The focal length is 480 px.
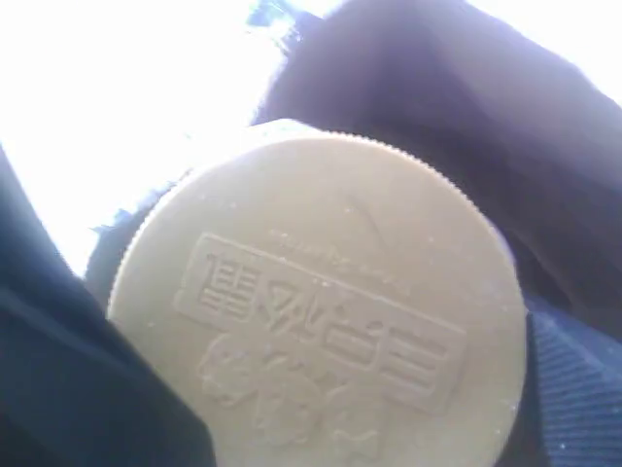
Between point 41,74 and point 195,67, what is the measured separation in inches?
5.86

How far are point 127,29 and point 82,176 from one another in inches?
6.05

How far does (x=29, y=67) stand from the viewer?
1.534ft

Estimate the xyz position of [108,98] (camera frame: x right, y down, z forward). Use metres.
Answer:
(-0.193, -0.109, 0.462)

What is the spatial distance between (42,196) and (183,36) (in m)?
0.200

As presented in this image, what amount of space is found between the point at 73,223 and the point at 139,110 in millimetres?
121

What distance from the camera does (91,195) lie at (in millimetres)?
440

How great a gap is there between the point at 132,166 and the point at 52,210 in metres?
0.080

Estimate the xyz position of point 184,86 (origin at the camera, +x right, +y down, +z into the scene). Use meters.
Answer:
(-0.121, -0.121, 0.462)

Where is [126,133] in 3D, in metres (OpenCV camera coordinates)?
(-0.172, -0.074, 0.454)

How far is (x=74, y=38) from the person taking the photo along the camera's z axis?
476 mm

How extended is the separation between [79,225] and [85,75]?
0.486 feet

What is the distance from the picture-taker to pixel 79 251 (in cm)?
42.8

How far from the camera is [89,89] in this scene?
46.4cm

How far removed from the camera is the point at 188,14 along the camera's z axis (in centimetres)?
47.8

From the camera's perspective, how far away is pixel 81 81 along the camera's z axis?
1.529 feet

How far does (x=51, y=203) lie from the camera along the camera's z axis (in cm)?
43.8

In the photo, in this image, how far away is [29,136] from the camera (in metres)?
0.450
